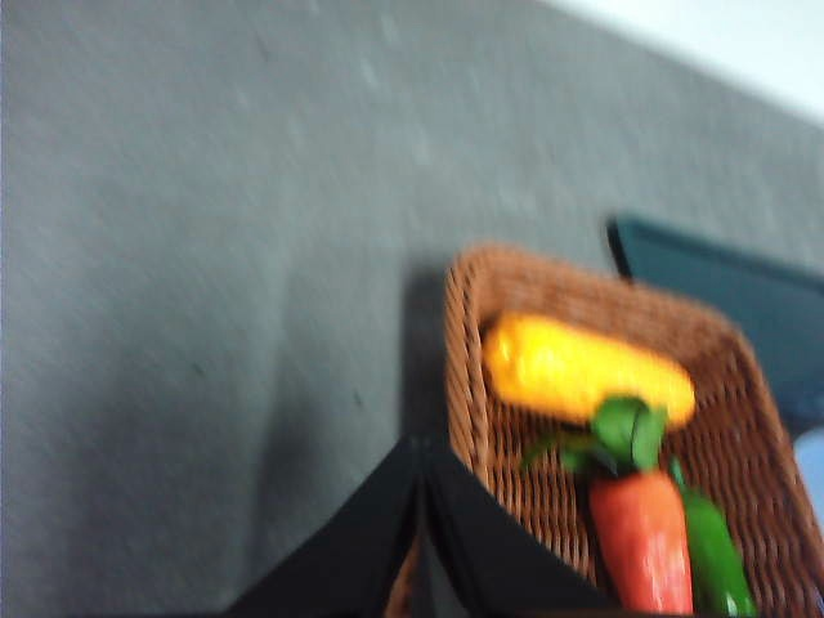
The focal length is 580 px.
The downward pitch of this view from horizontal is 49°.
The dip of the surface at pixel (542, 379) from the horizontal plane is 51°.
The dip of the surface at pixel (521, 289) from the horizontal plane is 72°.
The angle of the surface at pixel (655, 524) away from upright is 73°.
